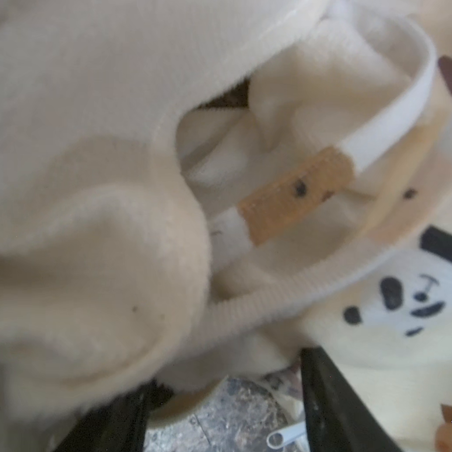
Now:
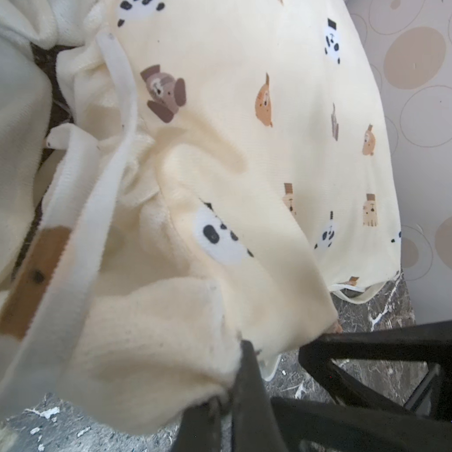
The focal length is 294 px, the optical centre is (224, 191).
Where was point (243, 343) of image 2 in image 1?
moved
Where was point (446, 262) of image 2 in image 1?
out of view
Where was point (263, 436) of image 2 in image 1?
on the gripper
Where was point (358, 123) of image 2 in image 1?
out of view
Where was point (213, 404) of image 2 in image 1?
on the gripper
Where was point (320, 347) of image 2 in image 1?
moved
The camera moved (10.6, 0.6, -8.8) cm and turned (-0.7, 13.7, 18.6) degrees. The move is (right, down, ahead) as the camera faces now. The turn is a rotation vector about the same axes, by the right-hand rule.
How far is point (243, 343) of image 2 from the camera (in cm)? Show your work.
Same point in image 1: it moved, so can't triangulate
Depth by eye ≈ 9.1 cm
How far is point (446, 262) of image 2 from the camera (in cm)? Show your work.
Same point in image 1: out of view, so can't triangulate
Depth by eye ≈ 53.9 cm
